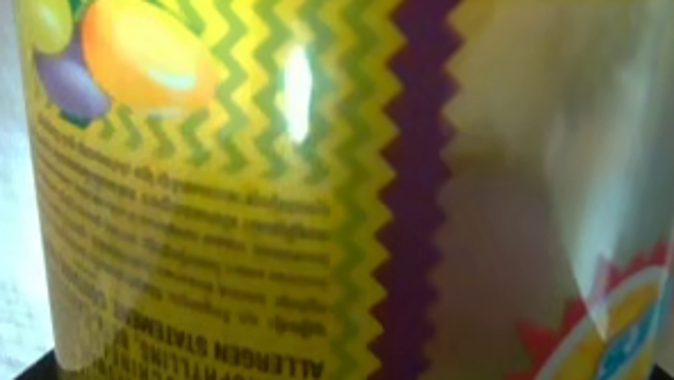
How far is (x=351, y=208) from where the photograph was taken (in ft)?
0.166

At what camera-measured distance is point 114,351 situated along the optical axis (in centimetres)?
6.1

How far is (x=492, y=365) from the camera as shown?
56 mm

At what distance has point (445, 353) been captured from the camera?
0.054 m

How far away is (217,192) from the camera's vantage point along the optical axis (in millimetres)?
52

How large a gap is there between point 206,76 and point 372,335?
0.071 ft

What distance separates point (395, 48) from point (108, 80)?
0.069 ft

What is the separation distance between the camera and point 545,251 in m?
0.054

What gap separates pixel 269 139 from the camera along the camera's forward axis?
0.050 metres

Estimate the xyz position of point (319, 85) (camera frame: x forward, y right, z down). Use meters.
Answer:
(0.048, -0.001, -0.007)

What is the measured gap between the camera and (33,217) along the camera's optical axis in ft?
0.489

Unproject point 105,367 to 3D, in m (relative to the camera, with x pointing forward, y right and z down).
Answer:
(0.062, -0.019, 0.014)

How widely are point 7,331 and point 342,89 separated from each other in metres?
0.136

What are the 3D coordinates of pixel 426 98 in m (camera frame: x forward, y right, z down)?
(0.049, 0.006, -0.006)

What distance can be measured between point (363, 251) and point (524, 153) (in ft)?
0.043

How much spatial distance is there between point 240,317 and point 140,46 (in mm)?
21

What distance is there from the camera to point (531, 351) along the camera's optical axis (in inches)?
2.22
